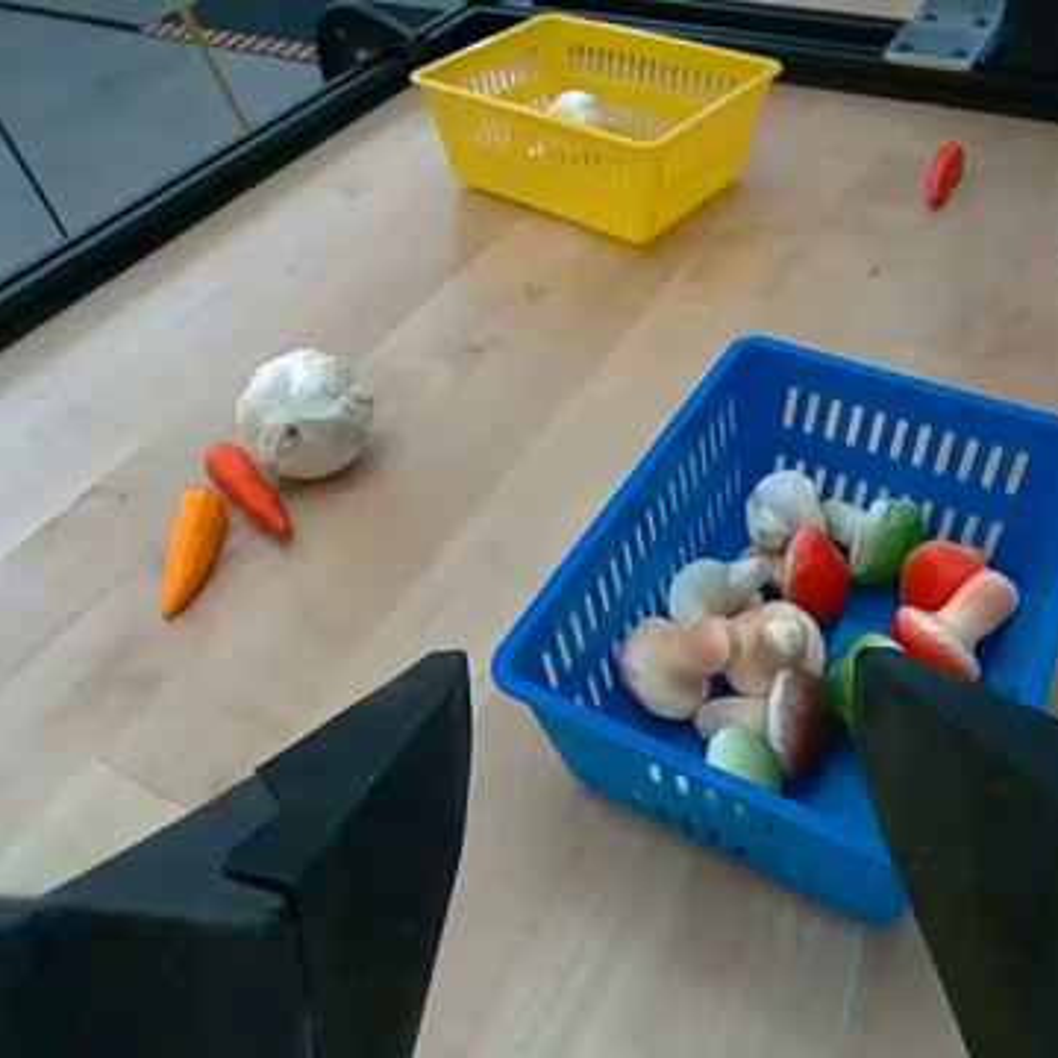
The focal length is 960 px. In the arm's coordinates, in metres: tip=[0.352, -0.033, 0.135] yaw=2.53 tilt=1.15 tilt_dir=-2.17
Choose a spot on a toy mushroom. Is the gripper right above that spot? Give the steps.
Toy mushroom: at (780, 636)
Where the gripper would land: below the picture
Offset right in the picture ≈ 0.044 m
Offset up in the picture ≈ 0.101 m
Picture right, in the arm's axes = (cos(yaw), sin(yaw)) = (cos(2.53), sin(2.53)) = (-0.819, 0.574)
Picture up, in the arm's axes = (-sin(yaw), cos(yaw)) = (-0.574, -0.819)
Move = offset right · picture right + offset up · picture up = 0.044 · (-0.819, 0.574) + 0.101 · (-0.574, -0.819) = (-0.094, -0.057) m
Goal = tip + move = (0.352, -0.033) + (-0.094, -0.057) = (0.258, -0.090) m
Length of the move = √((-0.094)² + (-0.057)²) = 0.110 m
Lined up (within 0.02 m)? 0.110 ≥ 0.02, so no
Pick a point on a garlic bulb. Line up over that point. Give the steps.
Garlic bulb: at (304, 407)
Where the gripper would land: below the picture
Offset right in the picture ≈ -0.105 m
Offset up in the picture ≈ 0.201 m
Picture right, in the arm's axes = (cos(yaw), sin(yaw)) = (cos(2.53), sin(2.53)) = (-0.819, 0.574)
Picture up, in the arm's axes = (-sin(yaw), cos(yaw)) = (-0.574, -0.819)
Move = offset right · picture right + offset up · picture up = -0.105 · (-0.819, 0.574) + 0.201 · (-0.574, -0.819) = (-0.029, -0.225) m
Goal = tip + move = (0.352, -0.033) + (-0.029, -0.225) = (0.323, -0.258) m
Length of the move = √((-0.029)² + (-0.225)²) = 0.227 m
Lined up already (within 0.02 m)? 0.227 ≥ 0.02, so no
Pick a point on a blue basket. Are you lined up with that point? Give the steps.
Blue basket: at (877, 430)
Where the gripper would land: below the picture
Offset right in the picture ≈ 0.083 m
Offset up in the picture ≈ 0.171 m
Picture right, in the arm's axes = (cos(yaw), sin(yaw)) = (cos(2.53), sin(2.53)) = (-0.819, 0.574)
Picture up, in the arm's axes = (-sin(yaw), cos(yaw)) = (-0.574, -0.819)
Move = offset right · picture right + offset up · picture up = 0.083 · (-0.819, 0.574) + 0.171 · (-0.574, -0.819) = (-0.166, -0.092) m
Goal = tip + move = (0.352, -0.033) + (-0.166, -0.092) = (0.186, -0.125) m
Length of the move = √((-0.166)² + (-0.092)²) = 0.190 m
Lined up (within 0.02 m)? 0.190 ≥ 0.02, so no
